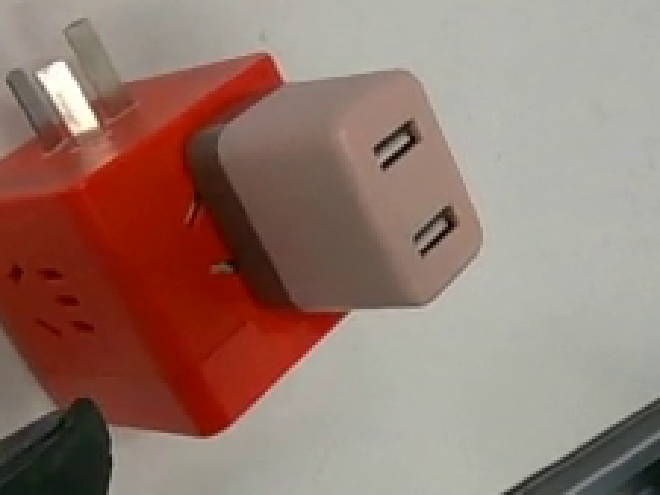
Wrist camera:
[request] hey, in this photo is the orange-red plastic block near (89, 246) on the left or right side of the plug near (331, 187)?
[reply] left
[request] width of the plug less than 60 mm?
[reply] Yes
